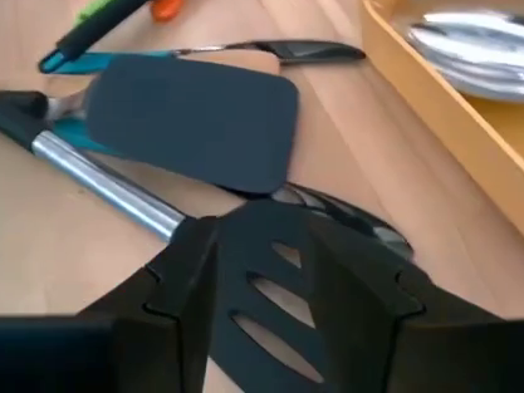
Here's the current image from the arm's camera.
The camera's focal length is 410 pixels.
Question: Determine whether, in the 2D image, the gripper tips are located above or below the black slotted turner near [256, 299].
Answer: The gripper tips appear above the black slotted turner near [256, 299] in the 2D image.

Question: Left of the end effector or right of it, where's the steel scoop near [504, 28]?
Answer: Right!

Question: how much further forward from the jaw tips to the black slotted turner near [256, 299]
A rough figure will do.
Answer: Looks like 6cm.

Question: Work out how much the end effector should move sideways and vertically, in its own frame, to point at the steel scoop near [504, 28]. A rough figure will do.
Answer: It's 13cm right and 5cm up in the gripper's frame.

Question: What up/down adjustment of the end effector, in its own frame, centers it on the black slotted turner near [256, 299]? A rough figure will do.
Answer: Go 7cm down.

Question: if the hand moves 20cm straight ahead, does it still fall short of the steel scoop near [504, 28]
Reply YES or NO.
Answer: NO

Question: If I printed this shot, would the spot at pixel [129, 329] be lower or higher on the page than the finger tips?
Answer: The spot at pixel [129, 329] is lower in the shot.

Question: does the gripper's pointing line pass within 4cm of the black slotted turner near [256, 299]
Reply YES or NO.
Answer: NO

